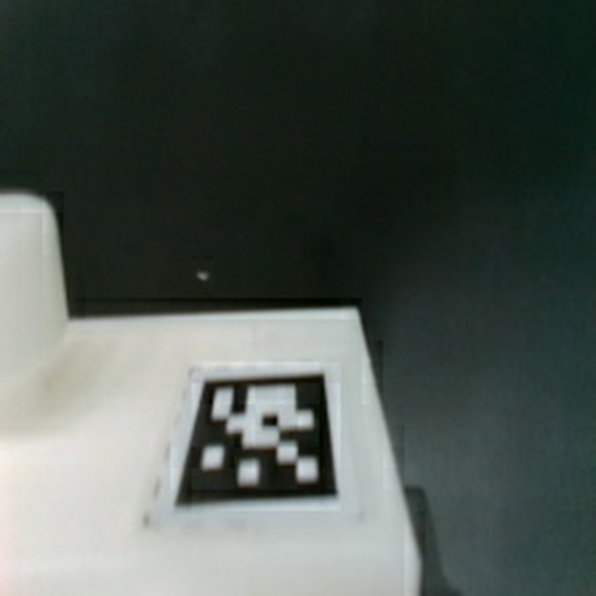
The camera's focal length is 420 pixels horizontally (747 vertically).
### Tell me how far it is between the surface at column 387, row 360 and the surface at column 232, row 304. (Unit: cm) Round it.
~4 cm

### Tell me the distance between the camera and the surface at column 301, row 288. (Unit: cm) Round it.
~10 cm

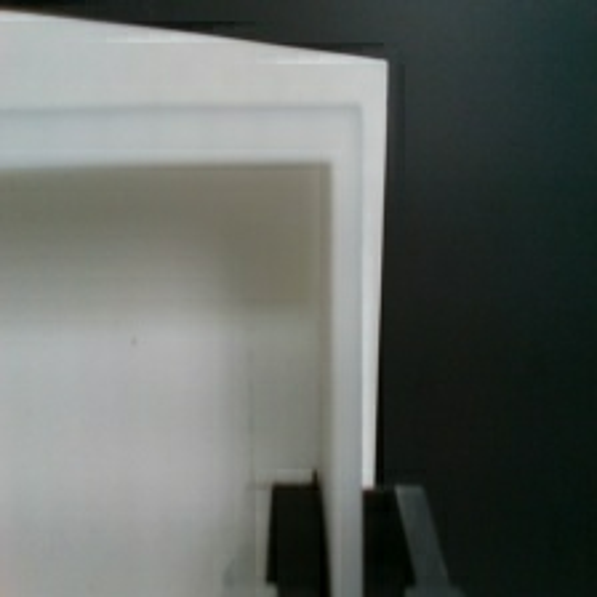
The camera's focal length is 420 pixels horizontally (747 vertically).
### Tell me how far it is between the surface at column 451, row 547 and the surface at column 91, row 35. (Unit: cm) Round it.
~19 cm

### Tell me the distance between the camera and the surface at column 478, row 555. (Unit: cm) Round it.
~20 cm

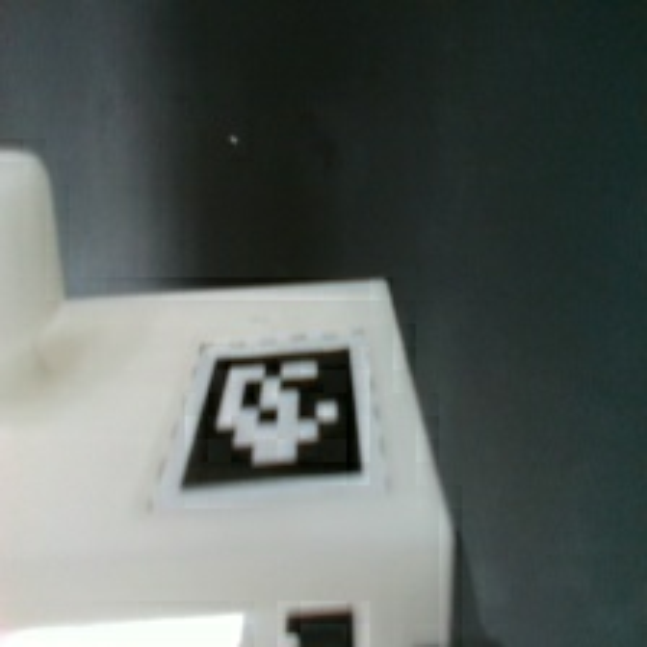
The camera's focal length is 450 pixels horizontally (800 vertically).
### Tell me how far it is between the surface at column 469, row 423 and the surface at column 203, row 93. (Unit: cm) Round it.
~10 cm

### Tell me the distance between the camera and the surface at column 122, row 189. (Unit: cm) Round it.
~14 cm

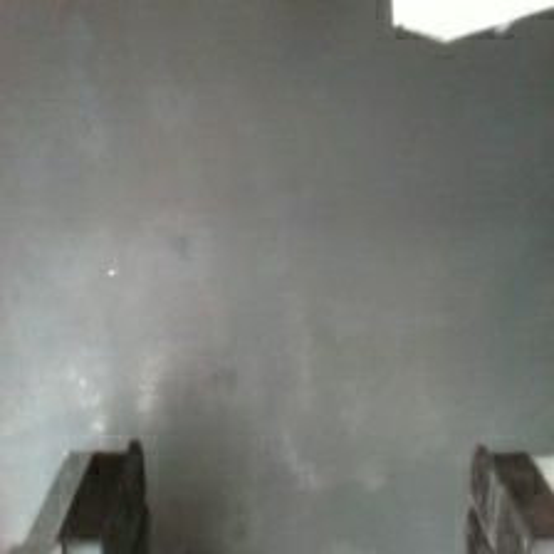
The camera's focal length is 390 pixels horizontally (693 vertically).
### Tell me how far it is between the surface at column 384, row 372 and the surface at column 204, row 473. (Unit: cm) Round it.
~8 cm

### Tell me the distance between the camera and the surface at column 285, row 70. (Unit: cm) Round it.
~14 cm

